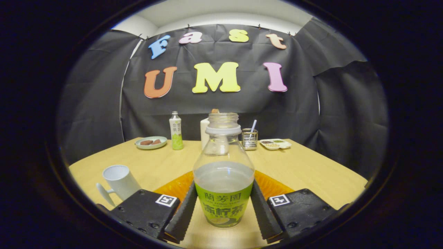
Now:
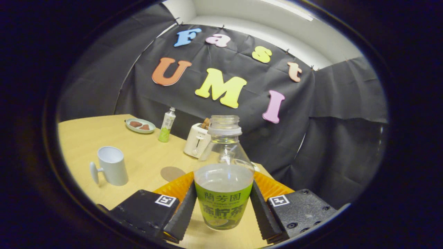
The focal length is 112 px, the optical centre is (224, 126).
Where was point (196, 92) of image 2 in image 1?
[193, 90]
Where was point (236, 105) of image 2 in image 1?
[238, 88]
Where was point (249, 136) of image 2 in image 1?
[264, 112]
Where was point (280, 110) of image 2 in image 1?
[283, 78]
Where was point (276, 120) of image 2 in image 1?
[284, 88]
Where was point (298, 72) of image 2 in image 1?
[280, 41]
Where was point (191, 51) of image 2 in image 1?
[170, 56]
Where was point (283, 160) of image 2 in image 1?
[311, 128]
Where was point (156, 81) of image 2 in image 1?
[150, 96]
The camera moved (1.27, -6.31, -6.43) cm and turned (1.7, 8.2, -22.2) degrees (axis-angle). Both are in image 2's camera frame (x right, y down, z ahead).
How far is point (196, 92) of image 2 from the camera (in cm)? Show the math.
In image 1: (193, 90)
Lens distortion: too large to triangulate
Depth by eye: about 77.7 cm
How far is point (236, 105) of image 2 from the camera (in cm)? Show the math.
In image 1: (238, 88)
Lens distortion: too large to triangulate
Depth by eye: about 82.3 cm
